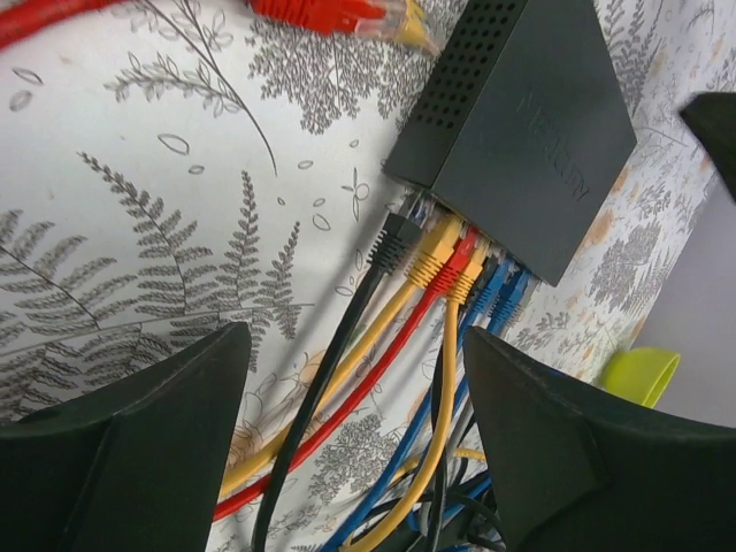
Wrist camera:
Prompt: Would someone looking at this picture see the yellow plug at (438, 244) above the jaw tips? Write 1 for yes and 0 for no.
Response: 1

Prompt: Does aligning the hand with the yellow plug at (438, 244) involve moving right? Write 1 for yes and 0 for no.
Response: 1

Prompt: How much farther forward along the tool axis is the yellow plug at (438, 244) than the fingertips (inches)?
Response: 2.1

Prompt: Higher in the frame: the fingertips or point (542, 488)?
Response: the fingertips

